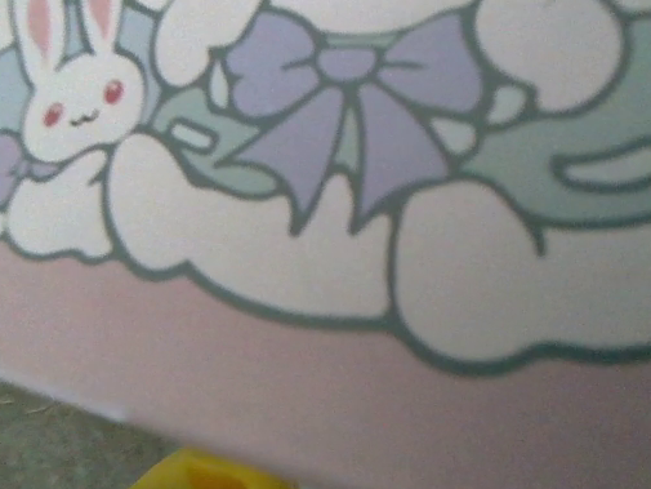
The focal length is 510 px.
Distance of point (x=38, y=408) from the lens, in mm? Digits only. 229
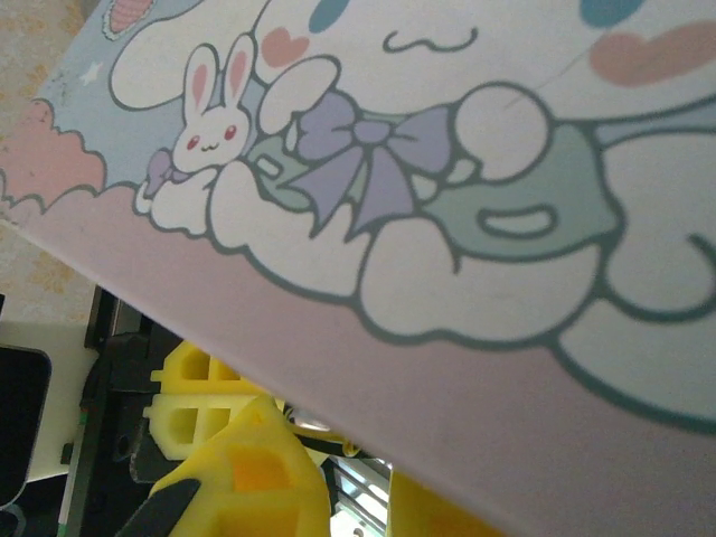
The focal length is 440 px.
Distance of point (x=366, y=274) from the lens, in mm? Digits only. 66
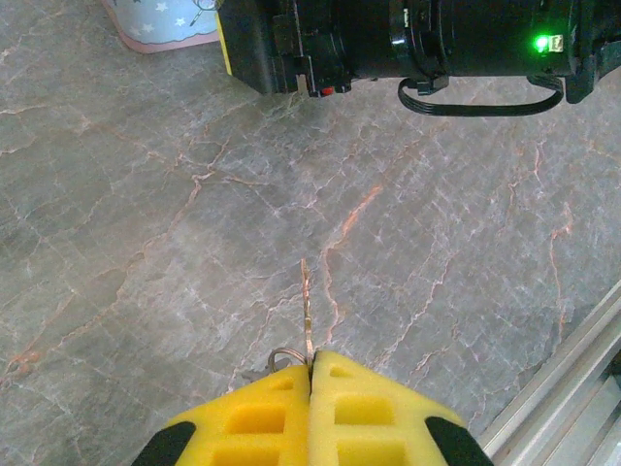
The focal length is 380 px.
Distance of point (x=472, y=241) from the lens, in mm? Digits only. 316
